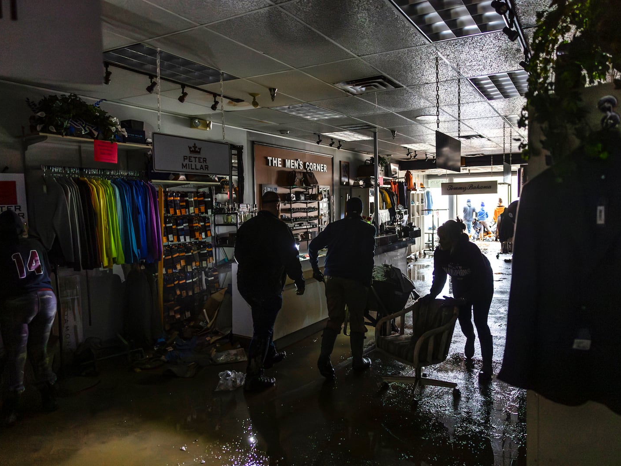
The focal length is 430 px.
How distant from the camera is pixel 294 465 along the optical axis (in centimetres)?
283

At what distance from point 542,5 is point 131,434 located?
4.39 meters

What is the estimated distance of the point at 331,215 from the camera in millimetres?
10567

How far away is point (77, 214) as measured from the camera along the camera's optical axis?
15.0 ft

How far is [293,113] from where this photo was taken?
261 inches

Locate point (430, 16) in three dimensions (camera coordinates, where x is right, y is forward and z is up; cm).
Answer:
(91, 325, 164)

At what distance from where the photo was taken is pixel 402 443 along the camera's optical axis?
9.95 feet

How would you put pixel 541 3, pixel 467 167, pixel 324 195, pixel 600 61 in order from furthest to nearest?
pixel 467 167 → pixel 324 195 → pixel 541 3 → pixel 600 61

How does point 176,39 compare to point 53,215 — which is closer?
point 176,39

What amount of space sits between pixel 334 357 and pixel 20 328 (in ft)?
9.87

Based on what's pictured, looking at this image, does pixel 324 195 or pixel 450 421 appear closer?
pixel 450 421

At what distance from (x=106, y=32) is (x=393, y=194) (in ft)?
31.9

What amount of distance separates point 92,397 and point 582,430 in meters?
3.99

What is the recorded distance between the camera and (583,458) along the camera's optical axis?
1.67 m

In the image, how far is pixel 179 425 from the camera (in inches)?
136

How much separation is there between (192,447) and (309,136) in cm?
695

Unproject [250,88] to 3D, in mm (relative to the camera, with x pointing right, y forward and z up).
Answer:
(-709, 5157, 1720)

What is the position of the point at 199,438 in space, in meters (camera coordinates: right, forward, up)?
(-0.82, 3.24, -1.53)

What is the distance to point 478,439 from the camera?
10.1 feet

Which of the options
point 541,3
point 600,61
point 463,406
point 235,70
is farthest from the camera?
point 235,70

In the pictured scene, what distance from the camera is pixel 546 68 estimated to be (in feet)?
5.18

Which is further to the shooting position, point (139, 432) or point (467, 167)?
point (467, 167)

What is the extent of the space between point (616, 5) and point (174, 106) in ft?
17.8
